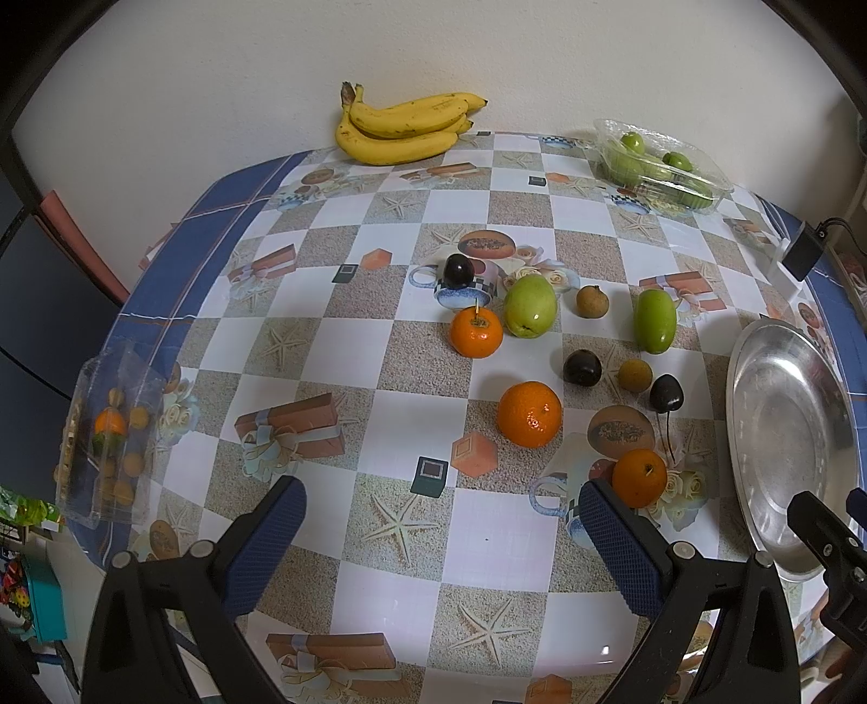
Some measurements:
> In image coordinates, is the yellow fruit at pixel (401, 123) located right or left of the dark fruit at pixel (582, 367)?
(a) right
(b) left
(b) left
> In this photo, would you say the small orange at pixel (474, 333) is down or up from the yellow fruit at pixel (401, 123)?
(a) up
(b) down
(b) down
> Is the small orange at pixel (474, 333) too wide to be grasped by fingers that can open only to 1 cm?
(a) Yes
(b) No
(a) Yes
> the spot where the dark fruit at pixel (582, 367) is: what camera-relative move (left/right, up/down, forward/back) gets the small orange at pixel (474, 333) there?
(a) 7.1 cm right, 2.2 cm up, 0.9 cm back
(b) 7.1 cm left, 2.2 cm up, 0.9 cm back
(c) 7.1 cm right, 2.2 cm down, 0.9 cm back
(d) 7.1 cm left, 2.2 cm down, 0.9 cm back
(c) 7.1 cm right, 2.2 cm down, 0.9 cm back
